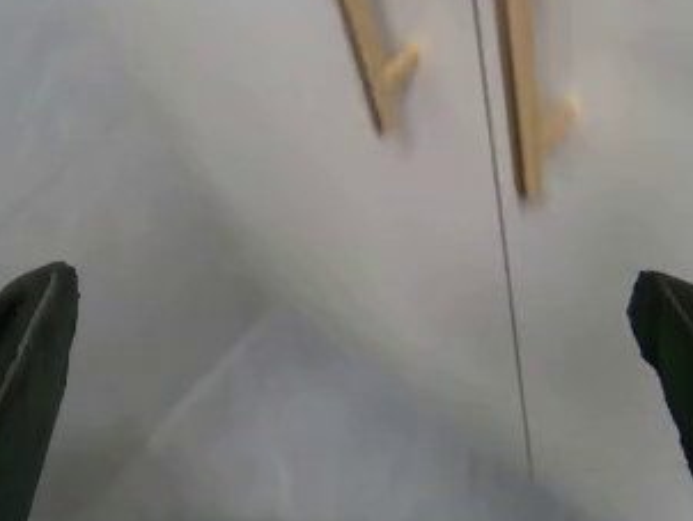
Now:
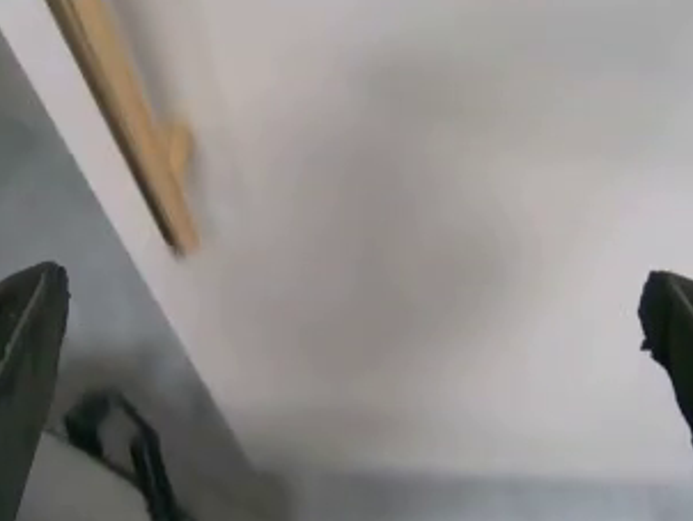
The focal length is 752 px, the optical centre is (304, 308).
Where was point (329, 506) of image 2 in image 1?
out of view
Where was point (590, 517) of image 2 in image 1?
out of view
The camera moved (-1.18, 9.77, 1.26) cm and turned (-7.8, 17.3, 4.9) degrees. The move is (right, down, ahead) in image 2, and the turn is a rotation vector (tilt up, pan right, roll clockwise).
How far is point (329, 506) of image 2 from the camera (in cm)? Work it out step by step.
Same point in image 1: out of view, so can't triangulate
Estimated depth: about 82.6 cm
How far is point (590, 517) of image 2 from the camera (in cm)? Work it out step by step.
Same point in image 1: out of view, so can't triangulate
Estimated depth: about 78.8 cm
